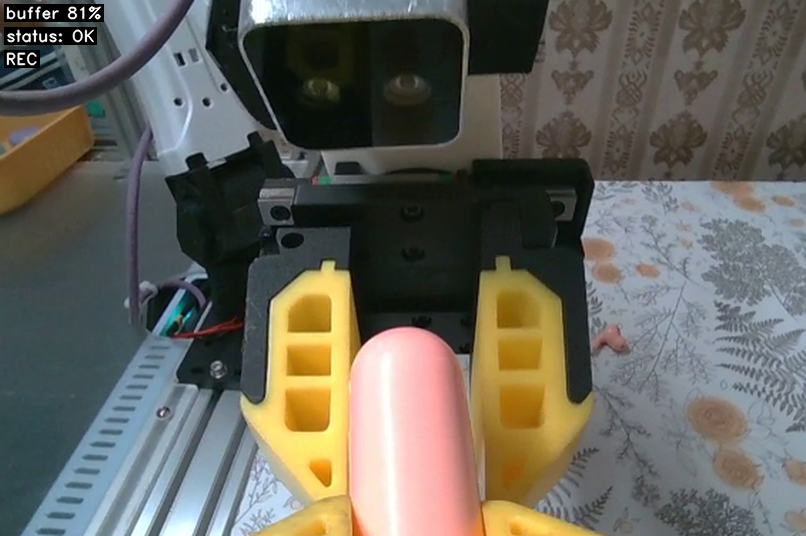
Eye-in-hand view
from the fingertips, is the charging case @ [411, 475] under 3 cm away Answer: Yes
